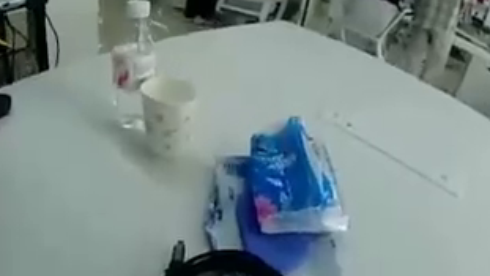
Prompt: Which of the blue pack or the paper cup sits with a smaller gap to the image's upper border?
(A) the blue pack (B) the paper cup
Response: B

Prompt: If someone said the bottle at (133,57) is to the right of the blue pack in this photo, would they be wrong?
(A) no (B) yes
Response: B

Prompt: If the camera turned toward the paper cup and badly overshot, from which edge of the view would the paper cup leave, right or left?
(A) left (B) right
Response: B

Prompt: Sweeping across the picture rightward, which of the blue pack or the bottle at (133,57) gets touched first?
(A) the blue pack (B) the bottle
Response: B

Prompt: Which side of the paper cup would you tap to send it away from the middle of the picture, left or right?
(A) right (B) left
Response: A

